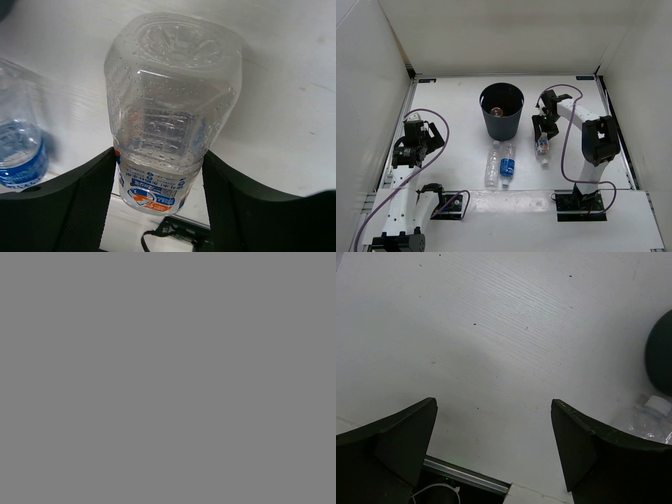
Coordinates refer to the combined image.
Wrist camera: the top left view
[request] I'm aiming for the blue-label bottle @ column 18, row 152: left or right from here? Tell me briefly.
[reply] Left!
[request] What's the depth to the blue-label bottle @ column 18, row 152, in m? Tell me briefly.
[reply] Somewhere near 0.223 m.
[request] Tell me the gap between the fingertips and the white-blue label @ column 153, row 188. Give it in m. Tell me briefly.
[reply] The white-blue label @ column 153, row 188 is 0.026 m away.
